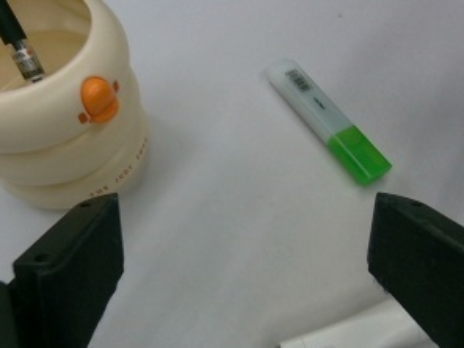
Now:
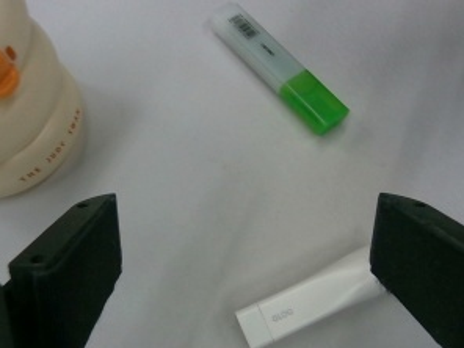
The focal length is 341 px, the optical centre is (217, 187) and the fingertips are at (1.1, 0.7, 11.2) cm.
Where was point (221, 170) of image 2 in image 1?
[268, 207]
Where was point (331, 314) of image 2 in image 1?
out of view
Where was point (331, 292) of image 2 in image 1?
[371, 334]
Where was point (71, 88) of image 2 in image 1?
[143, 119]
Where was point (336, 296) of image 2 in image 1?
[376, 338]
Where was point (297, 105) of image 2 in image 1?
[343, 156]
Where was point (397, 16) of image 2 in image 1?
[436, 85]
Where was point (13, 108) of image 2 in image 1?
[102, 133]
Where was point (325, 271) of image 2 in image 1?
[365, 313]
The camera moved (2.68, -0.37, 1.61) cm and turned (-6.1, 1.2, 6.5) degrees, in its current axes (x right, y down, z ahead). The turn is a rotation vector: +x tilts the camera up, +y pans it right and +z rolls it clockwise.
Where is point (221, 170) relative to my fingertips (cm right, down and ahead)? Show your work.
Same point in image 1: (268, 207)
Lens distortion: small
Without the rotation = (268, 207) rotated by (6.1, -1.2, -6.5) degrees = (261, 165)
Parallax in x = 261 - 221 = 40 px
Pixels from centre = 261 - 217 = 44 px
Depth = (focal length · move right - pixels from centre · move ahead) / parallax = (341 · 2.68 - 44 · 1.61) / 40 = (913.88 - 70.84) / 40 = 843.04 / 40 = 21.1 cm
Right of the camera = (x - centre x) · depth / focal length = (221 - 217) · 21.1 / 341 = 0.2 cm
Down from the camera = (y - centre y) · depth / focal length = (170 - 187) · 21.1 / 341 = -1.1 cm
From the fingertips = (right, down, depth) - fingertips = (0.2, -1.1, 21.1) - (1.1, 0.7, 11.2) = (-0.9, -1.8, 9.9) cm
Is that point where the fingertips would close? no
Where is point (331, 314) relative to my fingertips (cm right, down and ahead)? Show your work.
Same point in image 1: out of view, so can't triangulate
Estimated depth ≈ 16.6 cm
Right of the camera = (x - centre x) · depth / focal length = (331 - 217) · 16.6 / 341 = 5.5 cm
Down from the camera = (y - centre y) · depth / focal length = (314 - 187) · 16.6 / 341 = 6.2 cm
From the fingertips = (right, down, depth) - fingertips = (5.5, 6.2, 16.6) - (1.1, 0.7, 11.2) = (4.4, 5.5, 5.4) cm
Is that point where the fingertips would close? no
